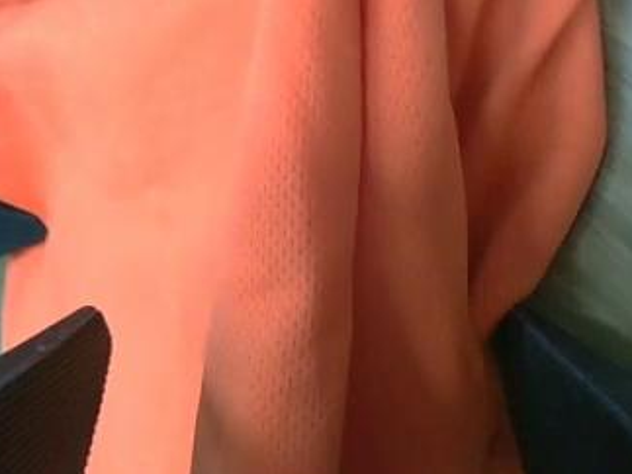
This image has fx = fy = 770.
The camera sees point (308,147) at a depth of eleven centimetres.
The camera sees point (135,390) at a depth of twenty-two centimetres.
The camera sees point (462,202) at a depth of twelve centimetres.
